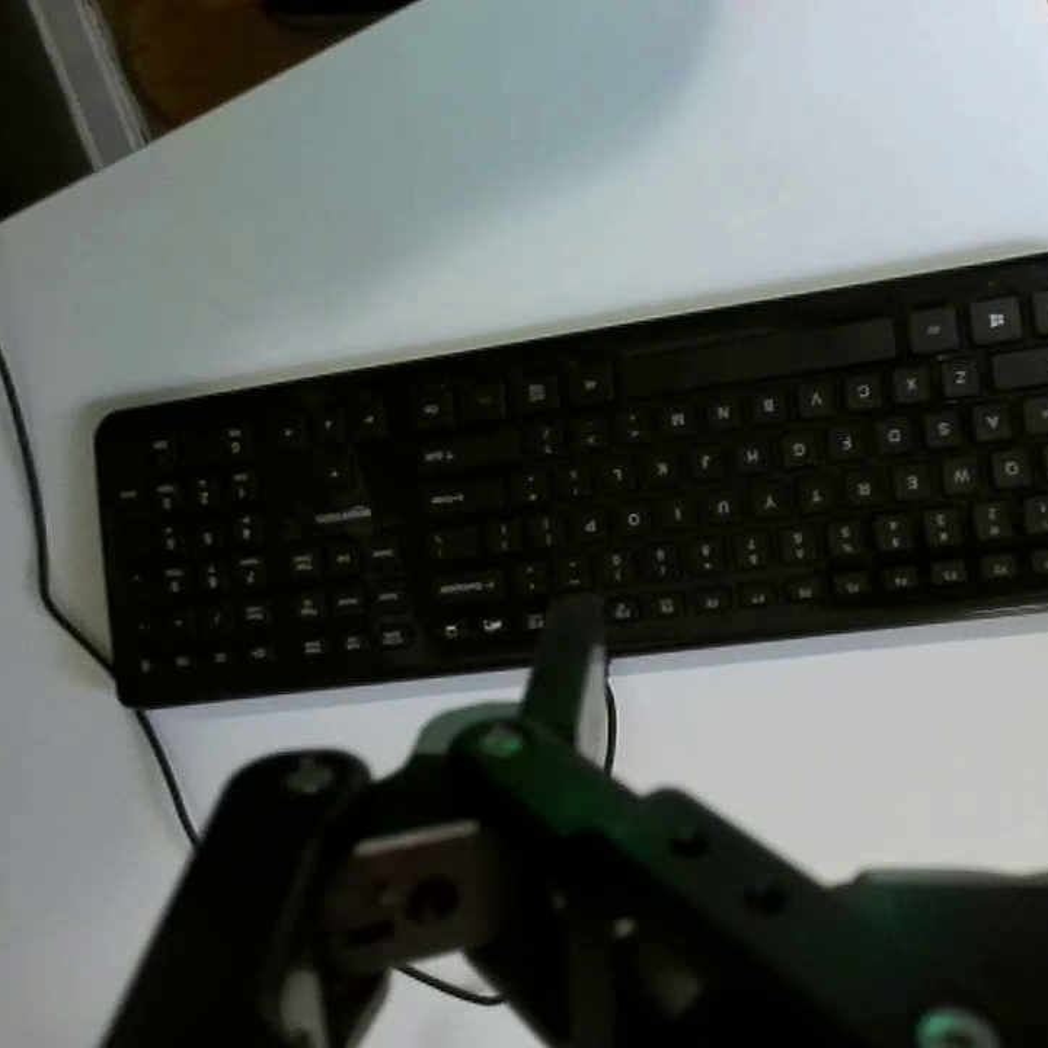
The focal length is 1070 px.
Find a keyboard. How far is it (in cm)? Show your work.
Position in the image: (831, 460)
Endpoints: (604, 330), (639, 651)
Apparent size = sqrt((639 - 604)^2 + (651 - 330)^2) = 323 px
Real size: about 13.5 cm
Depth = focal length * real size / apparent size = 1070 * 13.5 / 323 = 44.7 cm
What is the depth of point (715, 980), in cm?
8.0
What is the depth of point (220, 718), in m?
0.499
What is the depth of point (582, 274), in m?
0.458
